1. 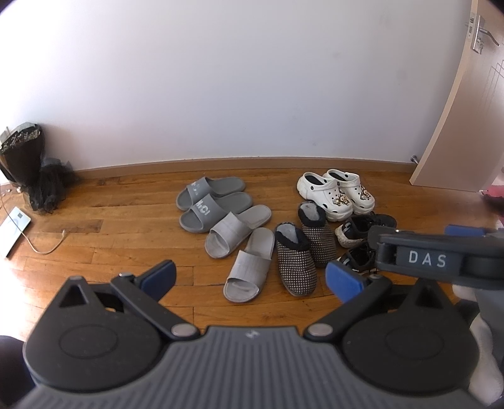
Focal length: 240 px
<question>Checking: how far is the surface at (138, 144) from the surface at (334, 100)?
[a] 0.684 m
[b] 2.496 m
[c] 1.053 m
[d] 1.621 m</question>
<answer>a</answer>
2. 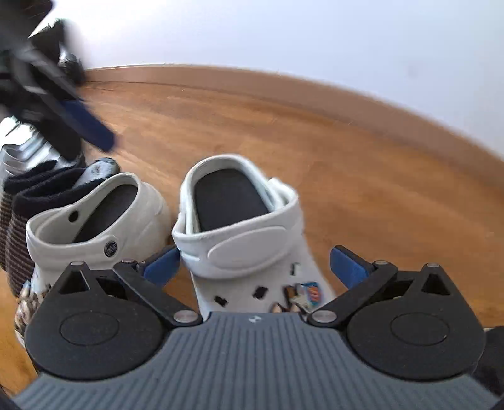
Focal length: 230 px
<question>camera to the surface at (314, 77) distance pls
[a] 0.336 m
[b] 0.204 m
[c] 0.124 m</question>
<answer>a</answer>
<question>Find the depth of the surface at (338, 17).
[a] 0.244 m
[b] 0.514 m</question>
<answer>a</answer>
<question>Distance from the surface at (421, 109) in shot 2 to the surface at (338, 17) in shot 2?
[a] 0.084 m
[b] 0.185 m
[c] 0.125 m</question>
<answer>b</answer>
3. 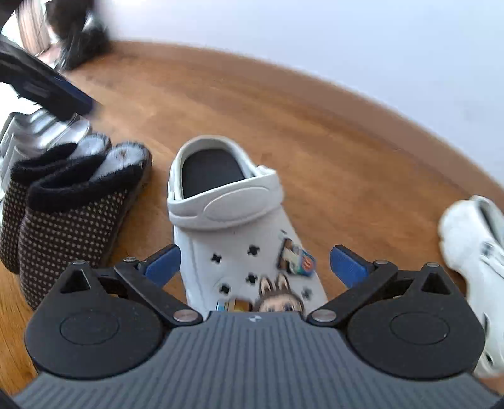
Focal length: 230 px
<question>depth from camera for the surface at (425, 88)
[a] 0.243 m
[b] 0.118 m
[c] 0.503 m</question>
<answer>a</answer>
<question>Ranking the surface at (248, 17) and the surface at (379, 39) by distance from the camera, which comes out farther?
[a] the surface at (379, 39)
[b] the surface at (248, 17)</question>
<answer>b</answer>
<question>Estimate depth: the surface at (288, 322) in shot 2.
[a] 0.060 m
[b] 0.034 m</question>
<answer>a</answer>
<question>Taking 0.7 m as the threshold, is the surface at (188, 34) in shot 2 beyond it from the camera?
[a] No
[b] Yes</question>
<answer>a</answer>
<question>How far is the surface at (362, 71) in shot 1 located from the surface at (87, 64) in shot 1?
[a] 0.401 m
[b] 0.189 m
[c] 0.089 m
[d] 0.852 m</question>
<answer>d</answer>
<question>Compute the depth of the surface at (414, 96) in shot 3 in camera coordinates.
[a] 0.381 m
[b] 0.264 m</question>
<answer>b</answer>
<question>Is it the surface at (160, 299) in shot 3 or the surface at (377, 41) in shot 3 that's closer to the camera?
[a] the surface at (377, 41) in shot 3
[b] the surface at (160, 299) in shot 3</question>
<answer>b</answer>
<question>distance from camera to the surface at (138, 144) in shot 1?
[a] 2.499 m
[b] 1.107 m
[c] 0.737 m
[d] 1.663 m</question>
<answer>c</answer>
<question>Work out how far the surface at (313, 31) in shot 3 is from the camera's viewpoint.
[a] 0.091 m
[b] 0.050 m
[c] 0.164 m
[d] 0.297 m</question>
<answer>d</answer>
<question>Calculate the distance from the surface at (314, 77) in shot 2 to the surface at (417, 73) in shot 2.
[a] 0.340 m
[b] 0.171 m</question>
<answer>b</answer>
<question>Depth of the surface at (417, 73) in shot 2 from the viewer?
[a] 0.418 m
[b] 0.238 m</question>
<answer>b</answer>
